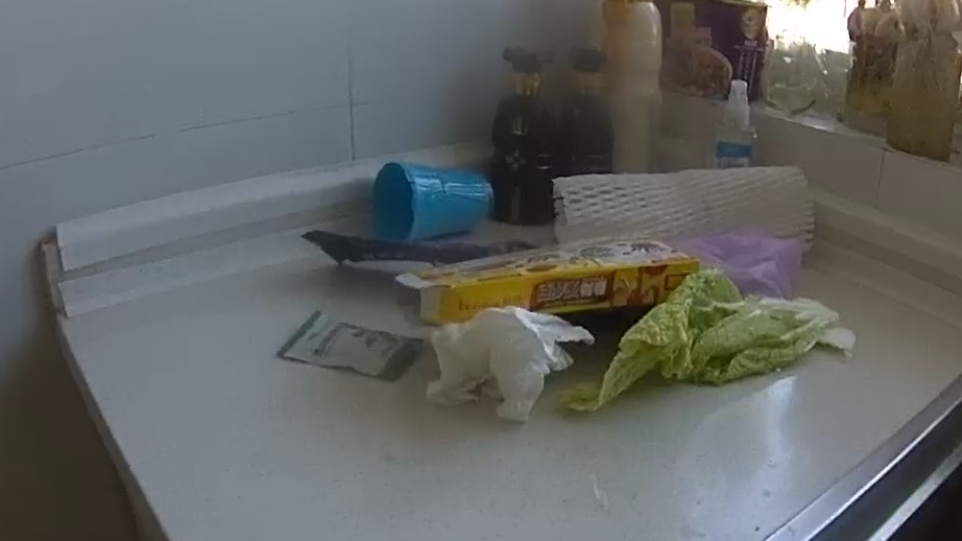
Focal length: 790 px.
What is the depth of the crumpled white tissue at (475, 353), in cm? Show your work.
Physical size ≈ 6.4 cm
Opposite edges: (428, 341), (553, 374)
Size in pixels = √((553 - 428)² + (374 - 341)²) = 129 px
Depth = focal length × physical size / size in pixels = 790 × 6.4 / 129 = 39.2 cm
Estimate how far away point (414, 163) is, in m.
0.64
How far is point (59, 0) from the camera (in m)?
0.42
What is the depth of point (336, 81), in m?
0.57
